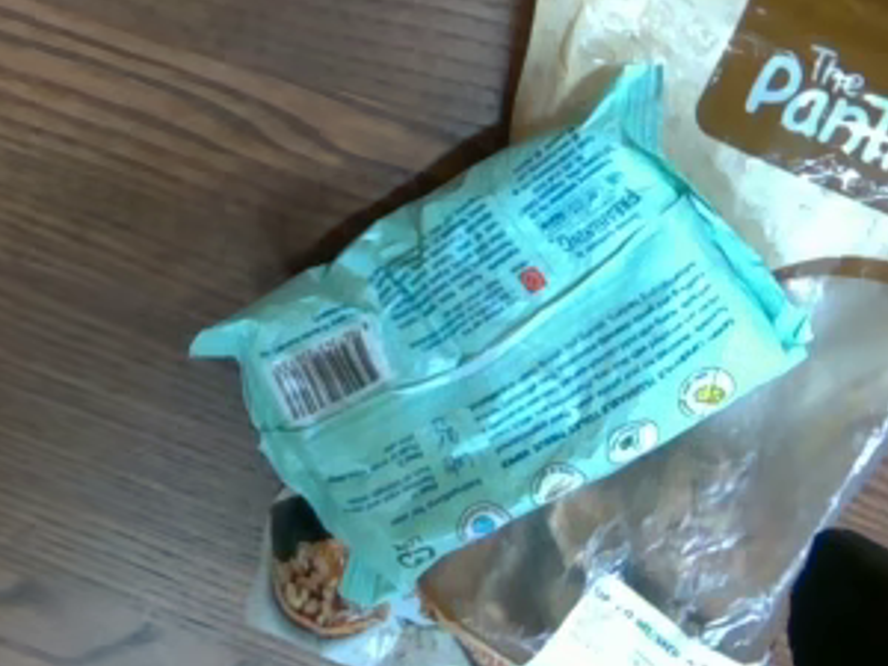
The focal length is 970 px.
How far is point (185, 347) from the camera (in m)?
0.27
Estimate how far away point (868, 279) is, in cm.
21.0
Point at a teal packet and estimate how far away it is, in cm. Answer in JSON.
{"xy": [546, 318], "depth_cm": 21.5}
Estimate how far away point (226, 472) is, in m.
0.27
